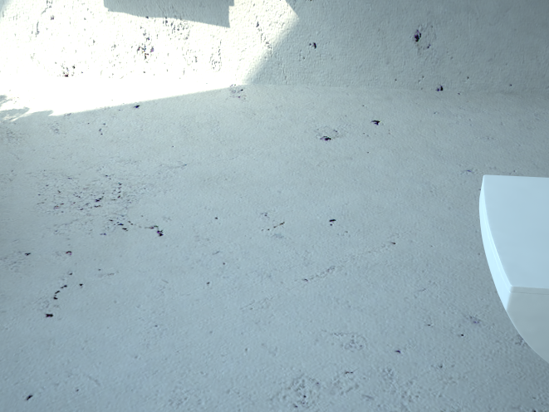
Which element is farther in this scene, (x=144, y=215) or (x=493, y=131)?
(x=493, y=131)

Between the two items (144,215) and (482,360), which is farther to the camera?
(144,215)

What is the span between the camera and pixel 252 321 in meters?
1.53

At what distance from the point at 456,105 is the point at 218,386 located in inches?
51.7

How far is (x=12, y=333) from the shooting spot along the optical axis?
1.51 meters

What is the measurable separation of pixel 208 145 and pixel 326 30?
1.83ft

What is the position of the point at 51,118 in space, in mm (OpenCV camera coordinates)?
(-685, -270, 2260)

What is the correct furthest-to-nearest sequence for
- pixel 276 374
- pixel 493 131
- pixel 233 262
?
pixel 493 131, pixel 233 262, pixel 276 374

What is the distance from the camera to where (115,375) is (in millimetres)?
1417

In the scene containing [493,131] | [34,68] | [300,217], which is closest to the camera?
[300,217]

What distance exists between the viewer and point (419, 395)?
1369mm

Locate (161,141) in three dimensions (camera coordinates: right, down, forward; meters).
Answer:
(-0.33, -0.19, 2.14)

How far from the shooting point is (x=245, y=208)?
1858 millimetres

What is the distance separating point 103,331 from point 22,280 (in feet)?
0.87

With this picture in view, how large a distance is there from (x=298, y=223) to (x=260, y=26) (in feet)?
2.66

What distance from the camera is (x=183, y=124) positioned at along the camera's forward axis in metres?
2.22

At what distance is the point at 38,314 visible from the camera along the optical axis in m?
1.55

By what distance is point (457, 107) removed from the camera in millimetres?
2293

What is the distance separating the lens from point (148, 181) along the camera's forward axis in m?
1.97

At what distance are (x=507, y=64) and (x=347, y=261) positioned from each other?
1.02m

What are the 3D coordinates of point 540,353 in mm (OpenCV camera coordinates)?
(394, 218, 1098)

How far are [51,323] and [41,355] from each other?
0.09 m
